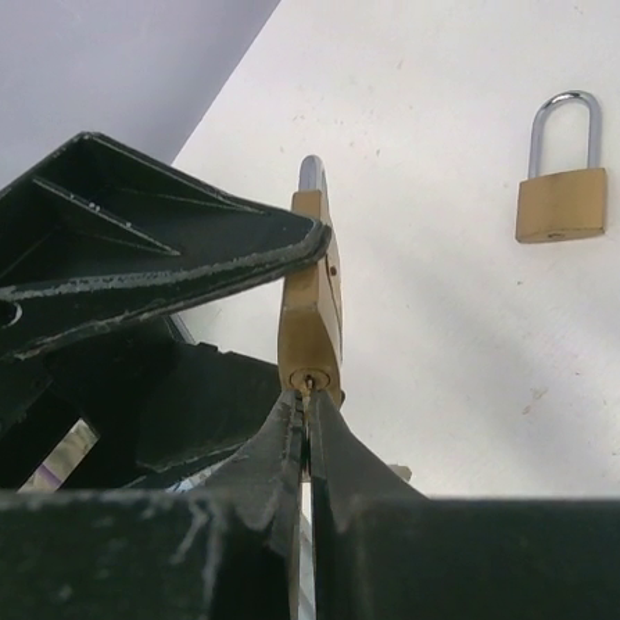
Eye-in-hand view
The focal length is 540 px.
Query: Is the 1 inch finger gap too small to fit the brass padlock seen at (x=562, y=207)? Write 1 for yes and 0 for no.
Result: 1
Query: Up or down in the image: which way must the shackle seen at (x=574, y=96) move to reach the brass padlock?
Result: Down.
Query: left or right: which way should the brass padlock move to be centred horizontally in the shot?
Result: Left.
